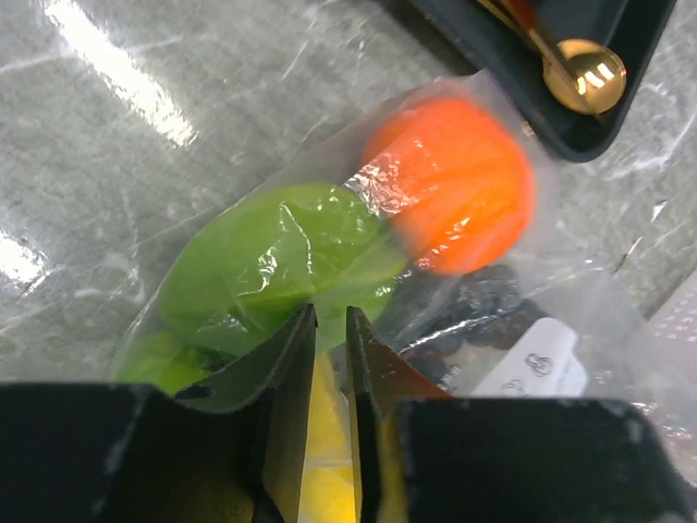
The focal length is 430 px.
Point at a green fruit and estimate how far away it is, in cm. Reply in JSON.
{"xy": [296, 244], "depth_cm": 14.0}
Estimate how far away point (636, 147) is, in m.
0.314
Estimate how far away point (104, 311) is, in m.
0.167
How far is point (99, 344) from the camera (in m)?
0.168
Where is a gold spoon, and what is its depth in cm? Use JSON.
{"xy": [599, 68], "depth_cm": 24.6}
